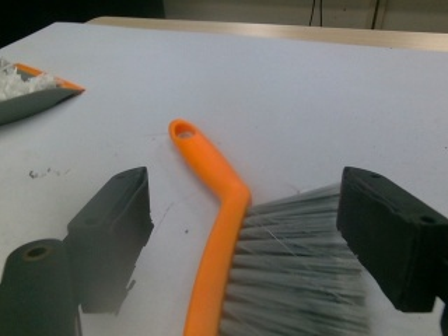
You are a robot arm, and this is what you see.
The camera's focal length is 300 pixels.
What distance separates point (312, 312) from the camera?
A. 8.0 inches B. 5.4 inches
B
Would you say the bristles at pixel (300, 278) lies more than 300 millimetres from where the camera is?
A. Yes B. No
B
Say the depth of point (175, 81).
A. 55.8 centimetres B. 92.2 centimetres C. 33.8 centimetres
C
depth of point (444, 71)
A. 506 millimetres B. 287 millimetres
B
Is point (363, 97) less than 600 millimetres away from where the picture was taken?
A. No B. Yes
B
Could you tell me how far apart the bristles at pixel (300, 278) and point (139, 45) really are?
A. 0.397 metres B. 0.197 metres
A
